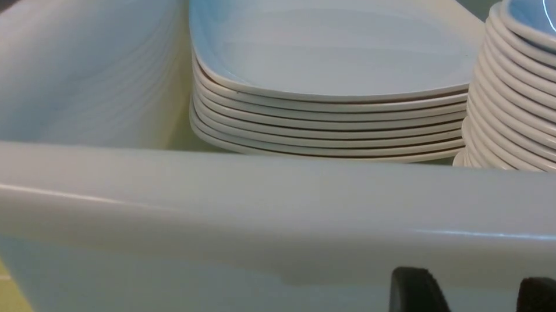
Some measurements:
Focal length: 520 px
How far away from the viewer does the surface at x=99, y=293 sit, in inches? Roughly 7.3 inches
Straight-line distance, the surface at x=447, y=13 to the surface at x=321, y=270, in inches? Roughly 14.9 inches
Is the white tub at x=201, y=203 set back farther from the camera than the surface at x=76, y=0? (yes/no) No
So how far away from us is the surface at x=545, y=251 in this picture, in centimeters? Roughly 11.2 centimeters
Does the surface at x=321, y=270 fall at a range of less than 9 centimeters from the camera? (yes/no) No
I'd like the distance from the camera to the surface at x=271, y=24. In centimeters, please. Roughly 43.4 centimeters
